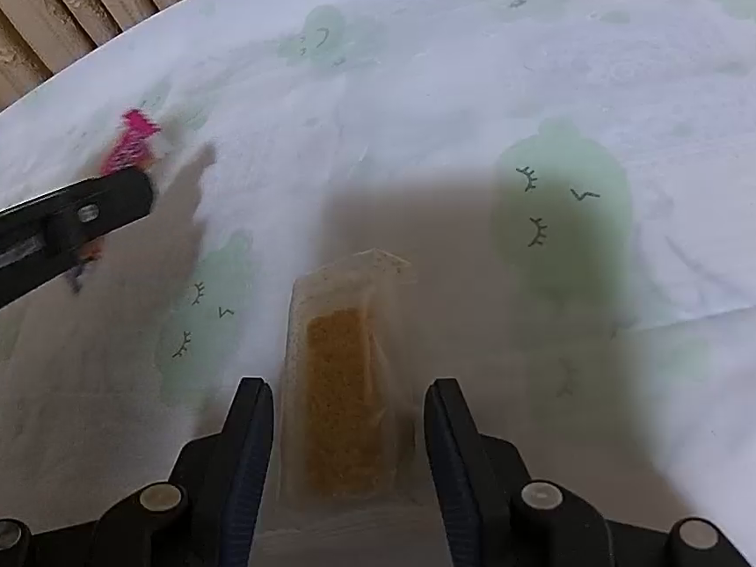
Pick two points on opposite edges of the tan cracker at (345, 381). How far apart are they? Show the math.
Real span: about 3.1 cm
Endpoints: (280, 380), (410, 382)
Span in pixels = sqrt((410 - 280)^2 + (382 - 380)^2) = 130 px
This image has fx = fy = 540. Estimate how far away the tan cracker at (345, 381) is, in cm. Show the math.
Depth = focal length * real span / span in pixels = 540 * 3.1 / 130 = 12.9 cm
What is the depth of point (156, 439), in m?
0.16
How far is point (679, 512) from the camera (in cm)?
8.8
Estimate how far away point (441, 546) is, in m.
0.11
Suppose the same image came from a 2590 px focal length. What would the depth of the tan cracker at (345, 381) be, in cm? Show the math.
Depth = focal length * real span / span in pixels = 2590 * 3.1 / 130 = 61.8 cm
